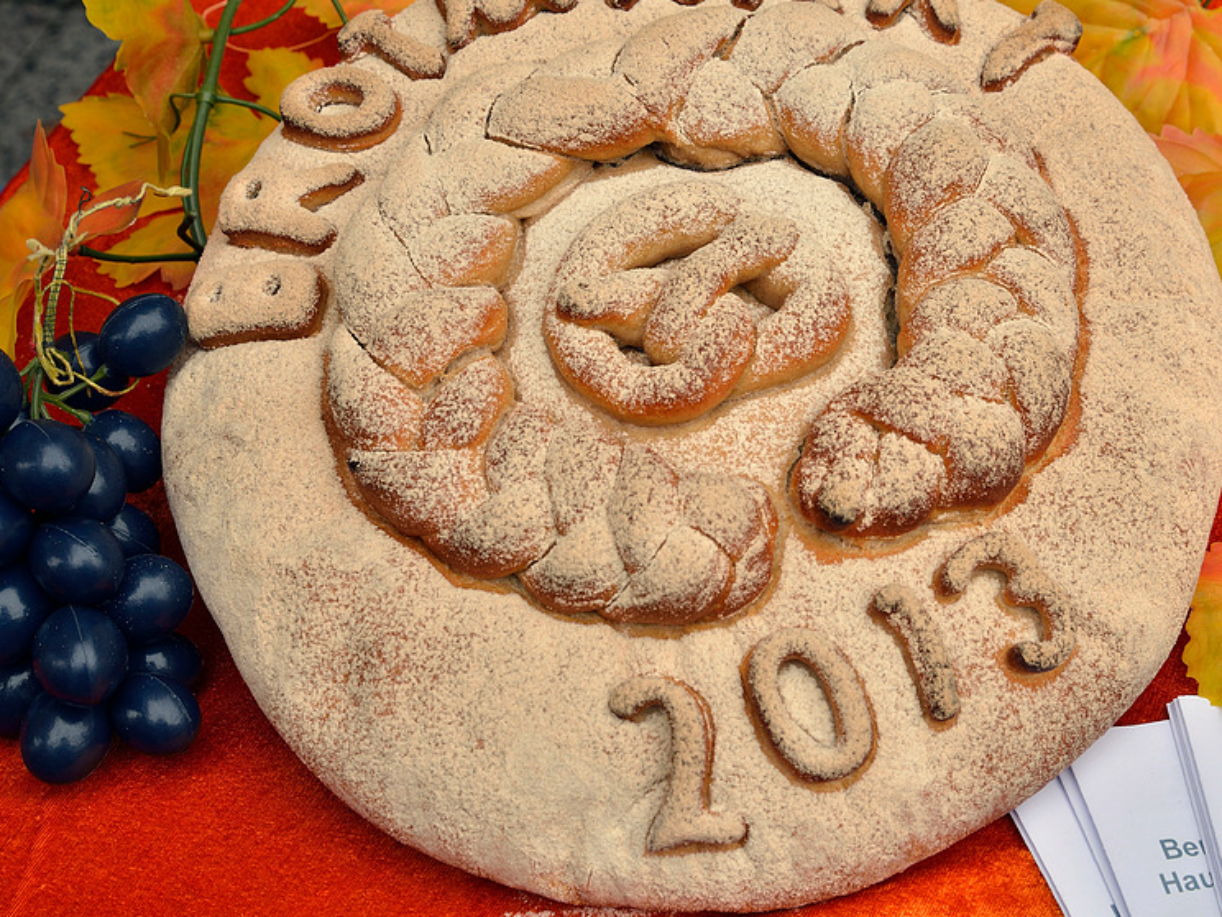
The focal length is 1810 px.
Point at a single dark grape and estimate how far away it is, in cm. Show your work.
Pixel: (79, 654)
Endpoints: (61, 608), (97, 702)
Apparent size = sqrt((97 - 61)^2 + (702 - 608)^2) = 101 px
Actual size: about 3.5 cm
Distance from the camera = focal length * actual size / apparent size = 1810 * 3.5 / 101 = 62.7 cm
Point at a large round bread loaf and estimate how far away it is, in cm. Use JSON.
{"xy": [698, 416], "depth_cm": 62.7}
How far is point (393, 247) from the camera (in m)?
0.648
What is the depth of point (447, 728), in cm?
60.5
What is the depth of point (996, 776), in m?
0.614
